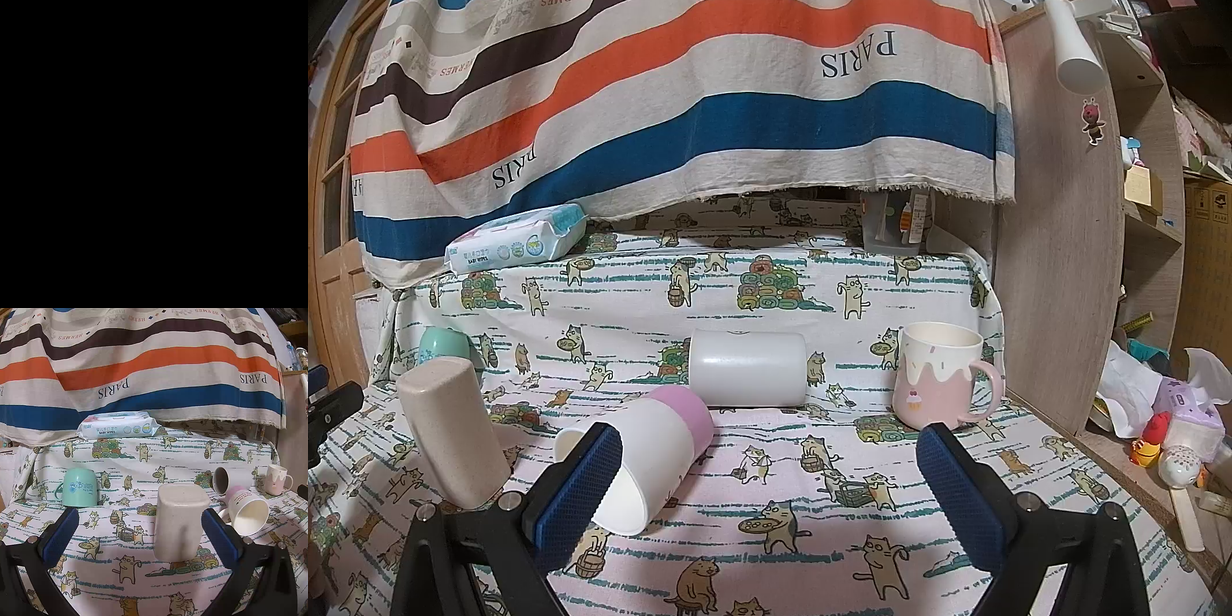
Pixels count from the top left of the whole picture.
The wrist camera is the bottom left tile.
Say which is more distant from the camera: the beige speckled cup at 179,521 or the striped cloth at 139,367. the striped cloth
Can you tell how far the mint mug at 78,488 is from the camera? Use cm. It's 28.9 centimeters away.
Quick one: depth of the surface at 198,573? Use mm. That's 154 millimeters.
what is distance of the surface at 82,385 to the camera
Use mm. Maybe 351 millimeters.
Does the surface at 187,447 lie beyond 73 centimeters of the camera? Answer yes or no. no
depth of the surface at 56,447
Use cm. Its depth is about 32.7 centimeters.
